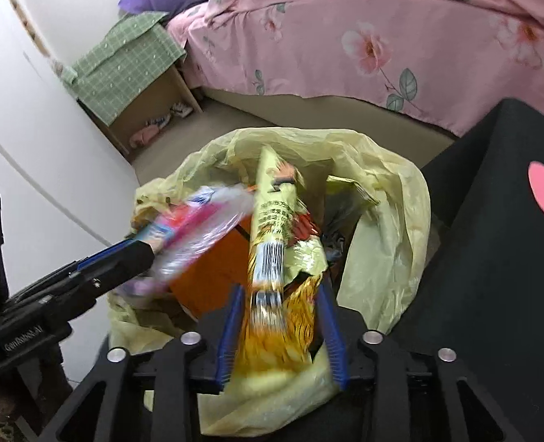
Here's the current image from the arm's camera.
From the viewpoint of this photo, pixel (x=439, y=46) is 0.263m away.
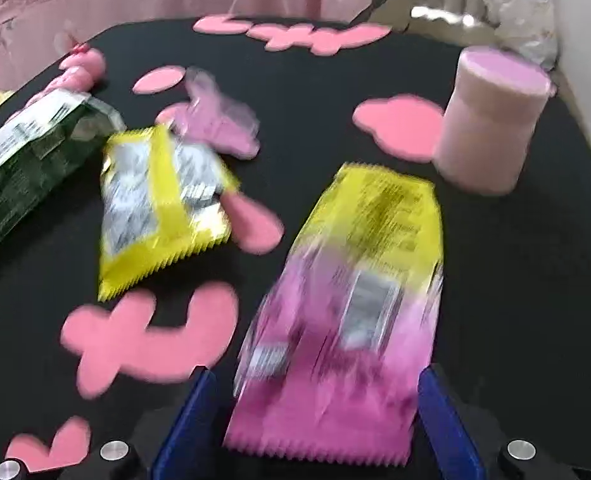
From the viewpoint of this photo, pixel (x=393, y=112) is 0.247m away.
